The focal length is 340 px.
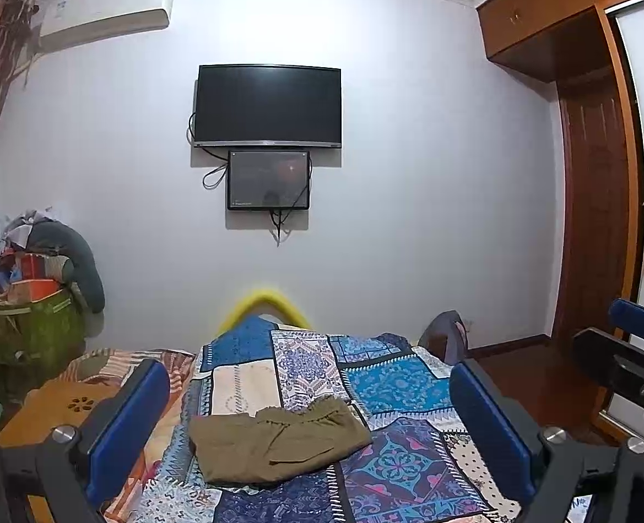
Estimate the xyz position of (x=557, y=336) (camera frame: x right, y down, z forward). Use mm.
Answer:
(1785, 556, 2056)

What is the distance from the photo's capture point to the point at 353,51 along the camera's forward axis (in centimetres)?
162.5

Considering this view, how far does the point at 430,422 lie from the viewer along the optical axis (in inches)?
23.45

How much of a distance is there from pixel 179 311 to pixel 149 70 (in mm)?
1309

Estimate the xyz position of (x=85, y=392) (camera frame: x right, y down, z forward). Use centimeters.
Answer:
(-64.7, 35.9, 70.9)

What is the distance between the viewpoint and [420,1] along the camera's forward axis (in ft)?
5.41

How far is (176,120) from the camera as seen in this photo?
1.50 m

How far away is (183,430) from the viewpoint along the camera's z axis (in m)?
0.62

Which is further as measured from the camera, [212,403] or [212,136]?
[212,136]

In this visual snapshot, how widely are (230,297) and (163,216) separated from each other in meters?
0.54

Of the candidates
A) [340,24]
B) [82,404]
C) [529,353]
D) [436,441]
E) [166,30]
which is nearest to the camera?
[436,441]

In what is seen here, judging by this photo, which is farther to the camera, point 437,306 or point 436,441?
point 437,306

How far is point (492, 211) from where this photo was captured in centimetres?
194.5

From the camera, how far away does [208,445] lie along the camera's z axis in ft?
1.78

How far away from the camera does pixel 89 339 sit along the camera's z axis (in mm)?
1528

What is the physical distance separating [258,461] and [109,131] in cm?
170.3

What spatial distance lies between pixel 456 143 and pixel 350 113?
674 mm

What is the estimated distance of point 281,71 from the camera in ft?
4.95

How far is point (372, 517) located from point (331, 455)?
0.17m

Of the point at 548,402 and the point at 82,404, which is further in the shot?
the point at 548,402

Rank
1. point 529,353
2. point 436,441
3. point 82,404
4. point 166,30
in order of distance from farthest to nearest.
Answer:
point 529,353
point 166,30
point 82,404
point 436,441

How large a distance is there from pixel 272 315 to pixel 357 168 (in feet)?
2.90

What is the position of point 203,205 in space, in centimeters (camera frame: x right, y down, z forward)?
(-58.4, -28.2, 158.9)
